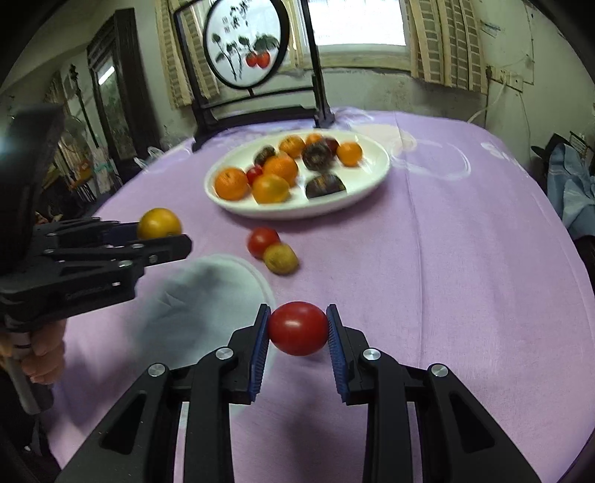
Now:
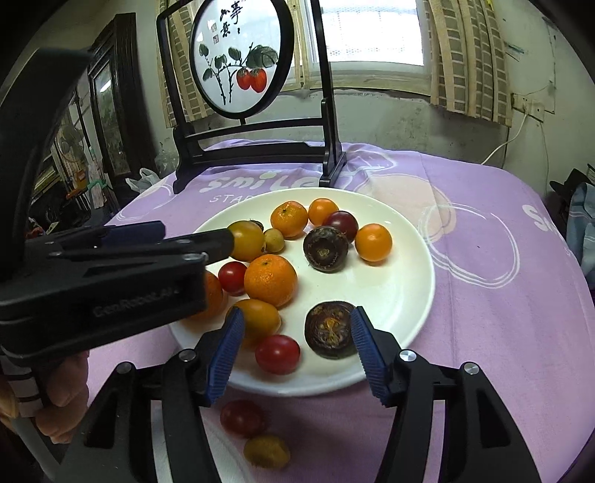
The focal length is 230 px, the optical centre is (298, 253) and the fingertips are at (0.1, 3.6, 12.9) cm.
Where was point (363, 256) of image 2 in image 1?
[343, 161]
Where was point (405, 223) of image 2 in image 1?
[373, 143]
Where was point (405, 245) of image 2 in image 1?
[372, 154]
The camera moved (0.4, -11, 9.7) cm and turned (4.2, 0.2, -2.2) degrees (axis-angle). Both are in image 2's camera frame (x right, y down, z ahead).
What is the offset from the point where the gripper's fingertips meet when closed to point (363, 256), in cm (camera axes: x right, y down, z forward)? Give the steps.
Same point in image 1: (343, 161)
Lens distortion: too large to triangulate
Depth by eye ~ 21.8 cm
Right of the camera = (x - centre x) * depth / focal length = (363 - 298) * 21.8 / 230 = 6.2 cm
Down from the camera = (y - centre y) * depth / focal length = (256 - 253) * 21.8 / 230 = 0.3 cm
Offset = (right, down, depth) - fingertips = (6.2, 0.3, 21.8) - (0.1, 3.6, 12.9) = (6.1, -3.3, 8.9) cm
Between the fingers? no
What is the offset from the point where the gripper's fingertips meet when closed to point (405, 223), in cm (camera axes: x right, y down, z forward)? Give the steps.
Same point in image 1: (373, 143)
Lens distortion: too large to triangulate
Depth by eye ~ 22.4 cm
Right of the camera ~ 11.3 cm
Down from the camera ~ -3.2 cm
Offset = (right, down, depth) - fingertips = (11.3, -3.2, 22.4) - (0.1, 3.6, 12.9) = (11.2, -6.8, 9.5) cm
Between the fingers? no
